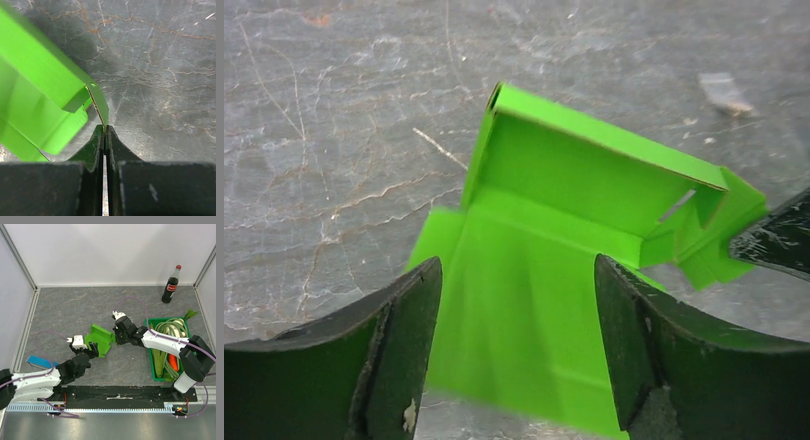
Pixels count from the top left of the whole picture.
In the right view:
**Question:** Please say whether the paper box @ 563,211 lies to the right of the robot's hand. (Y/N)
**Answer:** Y

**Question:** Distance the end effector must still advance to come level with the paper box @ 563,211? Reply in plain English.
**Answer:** The axial distance from the jaws to the paper box @ 563,211 is 7 centimetres.

